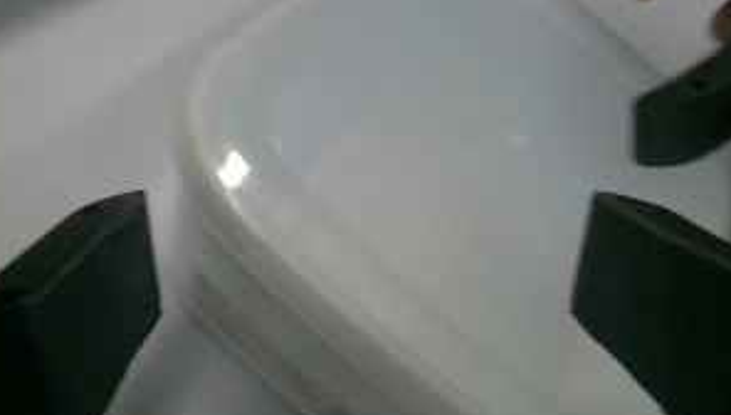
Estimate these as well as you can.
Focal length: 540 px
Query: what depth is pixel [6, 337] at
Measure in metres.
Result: 0.067
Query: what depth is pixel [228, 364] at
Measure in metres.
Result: 0.135
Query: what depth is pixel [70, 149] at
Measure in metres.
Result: 0.146
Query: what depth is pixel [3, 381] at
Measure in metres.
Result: 0.069
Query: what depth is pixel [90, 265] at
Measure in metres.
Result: 0.080
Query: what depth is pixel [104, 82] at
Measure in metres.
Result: 0.161
